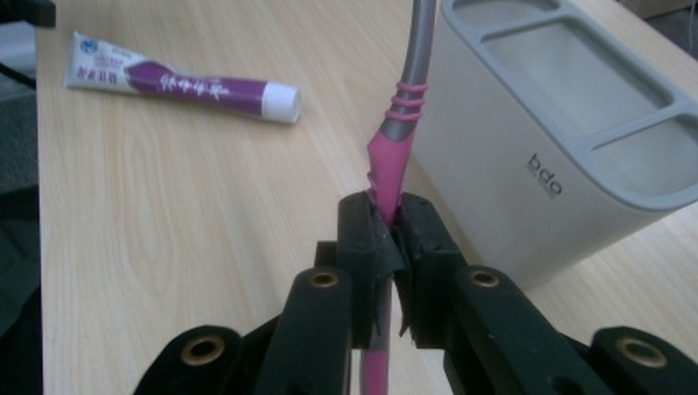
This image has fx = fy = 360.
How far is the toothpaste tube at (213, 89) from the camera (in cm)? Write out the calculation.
True size ≈ 18.8 cm
Edges: (71, 59), (299, 108)
Size in pixels = √((299 − 71)² + (108 − 59)²) = 233 px
Depth = focal length × true size / size in pixels = 360 × 18.8 / 233 = 29.0 cm
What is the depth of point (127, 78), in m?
0.272
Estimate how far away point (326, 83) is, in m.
0.313
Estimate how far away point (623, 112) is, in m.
0.188
